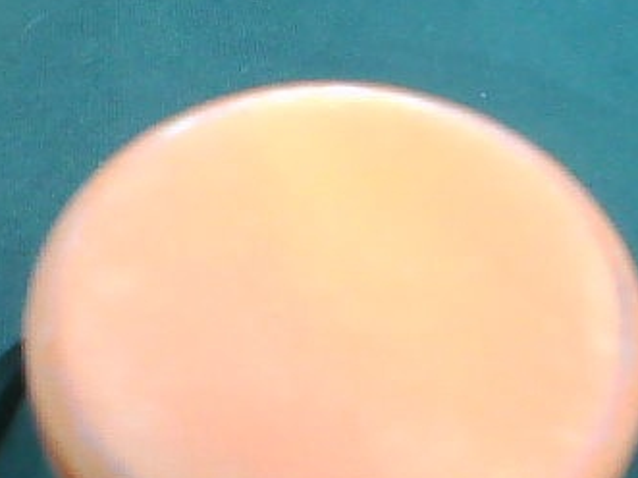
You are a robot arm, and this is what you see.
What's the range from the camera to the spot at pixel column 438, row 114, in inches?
Roughly 3.8 in
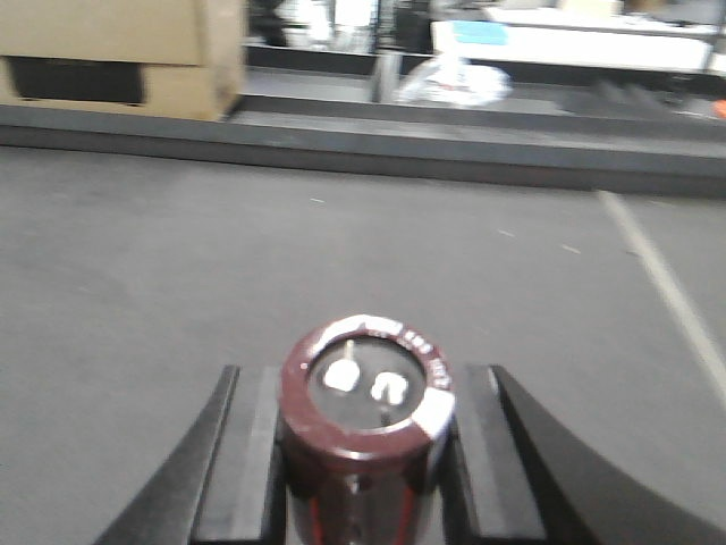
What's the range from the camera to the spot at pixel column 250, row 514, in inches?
Roughly 2.9 in
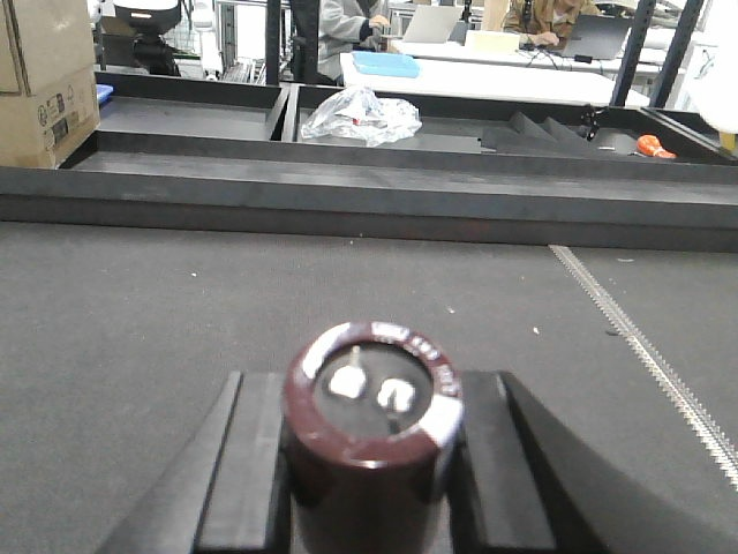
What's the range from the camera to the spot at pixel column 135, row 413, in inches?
Roughly 19.4 in
